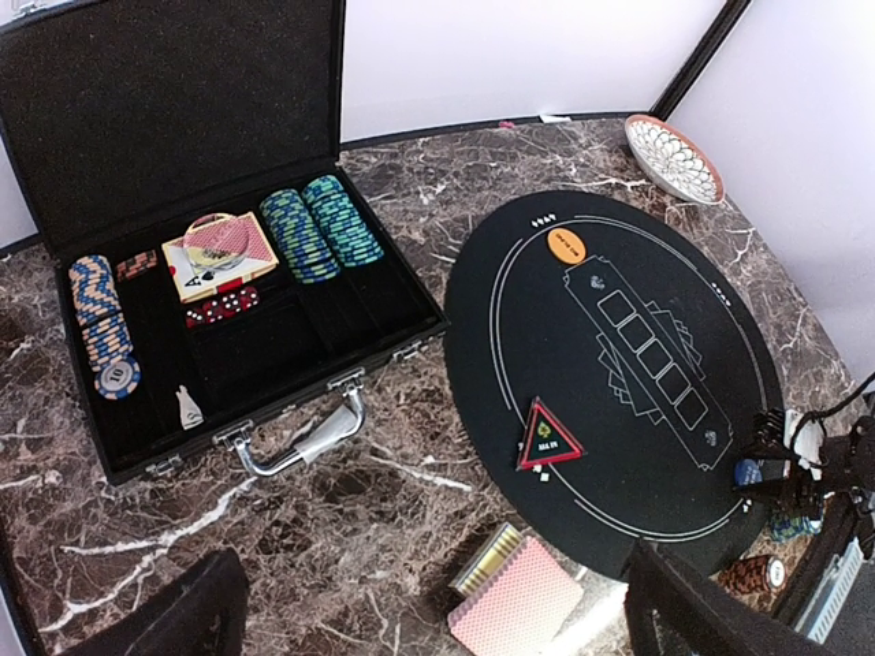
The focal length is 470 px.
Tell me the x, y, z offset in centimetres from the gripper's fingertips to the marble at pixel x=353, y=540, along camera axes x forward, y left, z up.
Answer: [22.7, 5.6, -10.1]
